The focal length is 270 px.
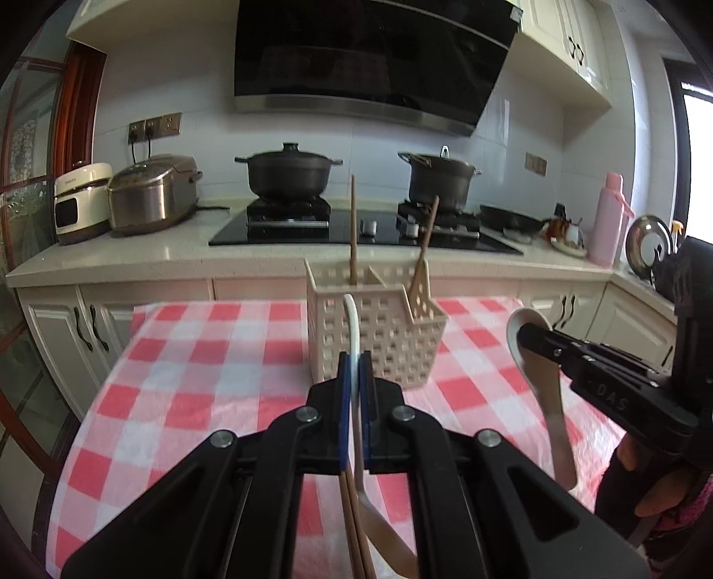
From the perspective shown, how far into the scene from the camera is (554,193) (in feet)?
3.950

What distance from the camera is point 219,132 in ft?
2.654

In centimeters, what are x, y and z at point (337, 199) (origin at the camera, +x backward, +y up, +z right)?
(-101.8, 36.2, -7.0)

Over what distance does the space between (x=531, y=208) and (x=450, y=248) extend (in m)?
1.001

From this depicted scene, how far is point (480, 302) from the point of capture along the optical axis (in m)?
0.589

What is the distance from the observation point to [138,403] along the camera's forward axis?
24.1 centimetres

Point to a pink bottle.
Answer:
(608, 223)

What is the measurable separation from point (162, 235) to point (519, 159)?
1.516 m

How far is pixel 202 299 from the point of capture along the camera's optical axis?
19.17 inches

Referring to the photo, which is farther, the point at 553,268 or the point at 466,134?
the point at 466,134

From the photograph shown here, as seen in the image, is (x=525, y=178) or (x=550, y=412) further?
(x=525, y=178)

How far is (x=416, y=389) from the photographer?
0.333 m

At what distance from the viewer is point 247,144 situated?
2.812ft

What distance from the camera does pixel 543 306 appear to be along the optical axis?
725mm

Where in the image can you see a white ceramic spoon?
[352,321]

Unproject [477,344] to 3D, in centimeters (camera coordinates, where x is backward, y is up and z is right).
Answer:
(-43.4, -8.8, 20.8)

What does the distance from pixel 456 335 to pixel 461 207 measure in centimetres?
47.5

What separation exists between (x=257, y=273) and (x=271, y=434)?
437 mm

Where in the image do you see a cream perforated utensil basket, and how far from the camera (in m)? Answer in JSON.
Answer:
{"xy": [379, 339], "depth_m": 0.277}
